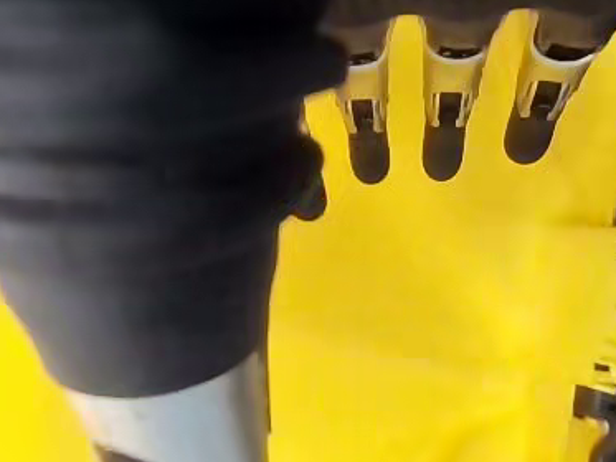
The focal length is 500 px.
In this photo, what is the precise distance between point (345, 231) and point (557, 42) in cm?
12.9

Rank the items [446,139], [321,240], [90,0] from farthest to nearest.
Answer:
[321,240], [446,139], [90,0]

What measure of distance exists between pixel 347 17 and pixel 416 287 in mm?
181

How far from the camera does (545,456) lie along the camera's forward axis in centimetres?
26.5

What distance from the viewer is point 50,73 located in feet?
0.160

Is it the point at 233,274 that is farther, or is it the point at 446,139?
the point at 446,139

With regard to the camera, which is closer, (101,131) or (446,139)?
(101,131)

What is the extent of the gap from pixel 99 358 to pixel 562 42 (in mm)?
103

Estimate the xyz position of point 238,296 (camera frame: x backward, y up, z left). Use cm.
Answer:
(-6.1, -0.8, 0.8)

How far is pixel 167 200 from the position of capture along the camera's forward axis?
0.173ft

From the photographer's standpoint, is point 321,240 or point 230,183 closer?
point 230,183

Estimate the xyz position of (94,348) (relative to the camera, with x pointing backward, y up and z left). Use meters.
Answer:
(-0.059, -0.014, 0.024)

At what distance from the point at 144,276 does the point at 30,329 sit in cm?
1.6

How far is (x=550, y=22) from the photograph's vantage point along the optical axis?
0.086 meters

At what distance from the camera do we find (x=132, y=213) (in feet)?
0.172

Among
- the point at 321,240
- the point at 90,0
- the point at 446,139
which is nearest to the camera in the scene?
the point at 90,0

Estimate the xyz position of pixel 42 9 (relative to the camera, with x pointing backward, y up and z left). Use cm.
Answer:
(-4.7, 1.8, 2.2)

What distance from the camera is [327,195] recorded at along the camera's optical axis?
220mm

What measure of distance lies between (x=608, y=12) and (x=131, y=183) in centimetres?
7.5

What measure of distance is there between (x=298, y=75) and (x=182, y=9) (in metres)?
0.013

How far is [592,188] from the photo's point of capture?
283 mm

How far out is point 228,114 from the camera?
53 millimetres

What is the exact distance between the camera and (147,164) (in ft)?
0.169
